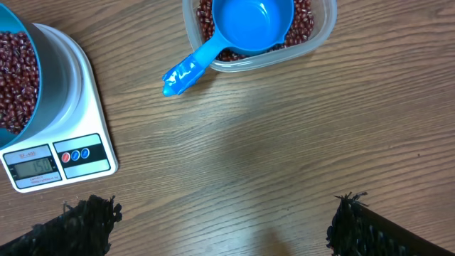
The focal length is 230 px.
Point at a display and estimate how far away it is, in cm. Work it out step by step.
Pixel: (37, 167)
Endpoints: (16, 172), (49, 164)
Size in pixels = sqrt((49 - 16)^2 + (172 - 164)^2) = 34 px
True size: about 5.0 cm
Distance from the camera = focal length * true size / size in pixels = 230 * 5.0 / 34 = 33.8 cm
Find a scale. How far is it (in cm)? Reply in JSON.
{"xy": [65, 156], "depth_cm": 31.8}
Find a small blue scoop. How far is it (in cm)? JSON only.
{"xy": [253, 21], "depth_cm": 26.8}
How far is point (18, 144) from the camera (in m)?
0.316
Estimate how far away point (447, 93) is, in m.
0.314
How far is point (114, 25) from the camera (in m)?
0.319
